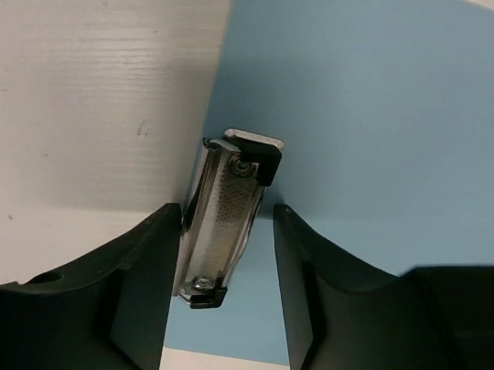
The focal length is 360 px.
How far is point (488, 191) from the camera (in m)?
0.146
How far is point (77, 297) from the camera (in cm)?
5.7
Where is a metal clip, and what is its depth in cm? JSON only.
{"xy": [237, 163], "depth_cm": 12.9}
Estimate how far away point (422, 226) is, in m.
0.159
